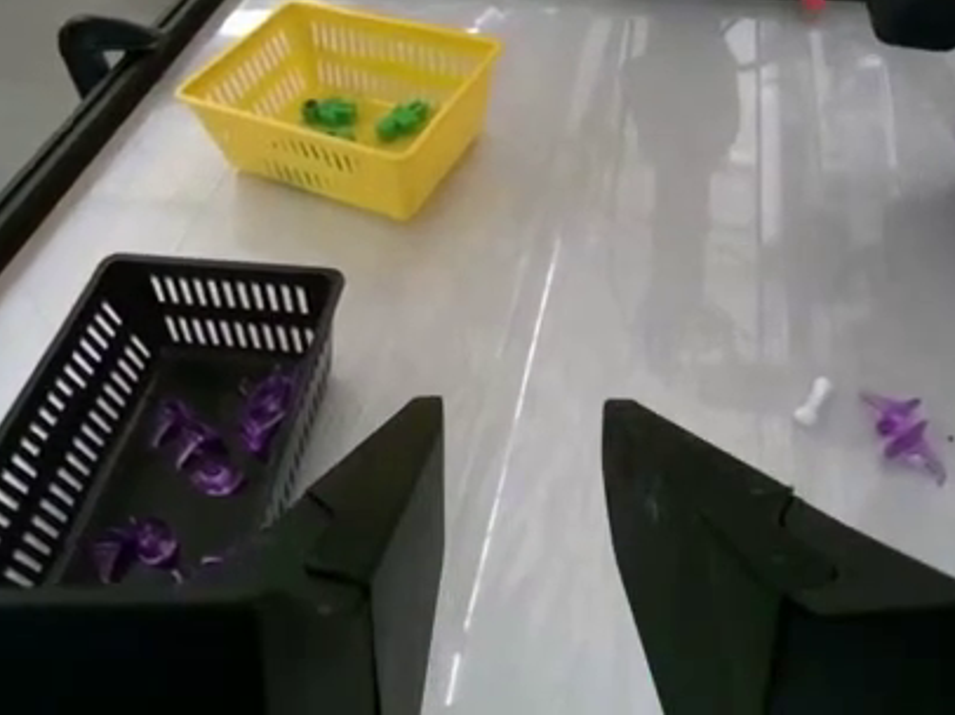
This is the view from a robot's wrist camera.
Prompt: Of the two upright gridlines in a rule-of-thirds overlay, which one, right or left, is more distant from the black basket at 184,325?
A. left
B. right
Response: B

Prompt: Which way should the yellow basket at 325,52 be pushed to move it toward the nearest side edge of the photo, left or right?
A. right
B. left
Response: B

